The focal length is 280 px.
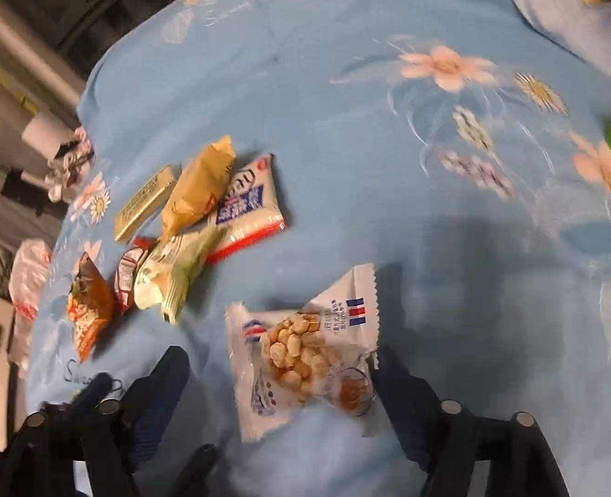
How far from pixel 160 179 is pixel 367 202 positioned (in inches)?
9.17

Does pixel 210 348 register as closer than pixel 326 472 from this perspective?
No

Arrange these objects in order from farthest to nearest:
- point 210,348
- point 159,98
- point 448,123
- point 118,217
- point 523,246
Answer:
1. point 159,98
2. point 118,217
3. point 448,123
4. point 210,348
5. point 523,246

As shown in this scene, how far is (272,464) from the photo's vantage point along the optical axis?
122mm

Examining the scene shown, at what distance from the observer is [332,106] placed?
258 mm

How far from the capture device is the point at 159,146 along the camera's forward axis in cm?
36.0

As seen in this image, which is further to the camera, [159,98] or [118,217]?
[159,98]

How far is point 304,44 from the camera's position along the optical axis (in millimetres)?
360

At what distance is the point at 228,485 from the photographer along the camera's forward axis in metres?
0.120

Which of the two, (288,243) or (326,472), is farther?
(288,243)

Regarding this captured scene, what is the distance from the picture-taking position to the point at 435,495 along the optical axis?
3.9 centimetres

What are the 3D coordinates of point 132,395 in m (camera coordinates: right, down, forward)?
(-0.053, 0.045, 0.067)

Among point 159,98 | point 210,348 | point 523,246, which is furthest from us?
point 159,98

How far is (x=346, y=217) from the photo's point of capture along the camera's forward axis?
0.616ft

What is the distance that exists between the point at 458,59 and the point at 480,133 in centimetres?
13.9

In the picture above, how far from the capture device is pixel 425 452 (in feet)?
0.193

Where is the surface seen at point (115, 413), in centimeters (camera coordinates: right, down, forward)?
(-5.4, 4.7, 5.8)

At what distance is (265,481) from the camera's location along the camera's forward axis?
0.384 ft

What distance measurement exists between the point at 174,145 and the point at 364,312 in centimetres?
34.5

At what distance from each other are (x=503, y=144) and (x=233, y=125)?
281 mm

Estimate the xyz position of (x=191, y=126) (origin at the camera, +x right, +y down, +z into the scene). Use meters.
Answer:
(-0.155, -0.174, 0.350)

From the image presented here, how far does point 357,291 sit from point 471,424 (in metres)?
0.075

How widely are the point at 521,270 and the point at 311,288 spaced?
128 millimetres
